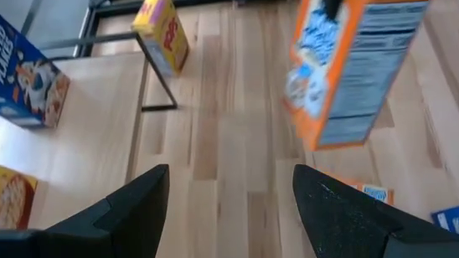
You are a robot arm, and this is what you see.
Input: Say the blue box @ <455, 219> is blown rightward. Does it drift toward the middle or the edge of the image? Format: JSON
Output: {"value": "the edge"}
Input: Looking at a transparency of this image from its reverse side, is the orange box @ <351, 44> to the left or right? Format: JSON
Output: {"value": "left"}
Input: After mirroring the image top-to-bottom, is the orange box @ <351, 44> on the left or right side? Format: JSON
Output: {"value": "right"}
